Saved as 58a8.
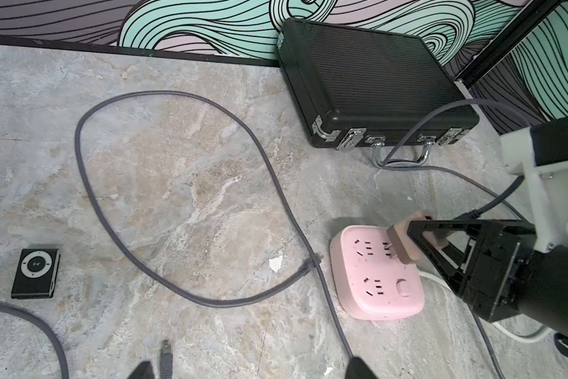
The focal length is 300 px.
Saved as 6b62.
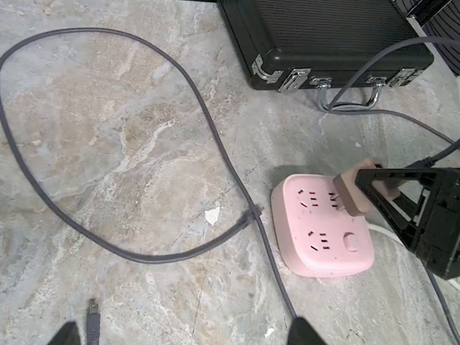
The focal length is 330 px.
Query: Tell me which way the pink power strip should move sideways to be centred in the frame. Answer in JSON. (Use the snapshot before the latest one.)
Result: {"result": "left"}
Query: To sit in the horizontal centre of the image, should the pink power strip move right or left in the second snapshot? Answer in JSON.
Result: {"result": "left"}
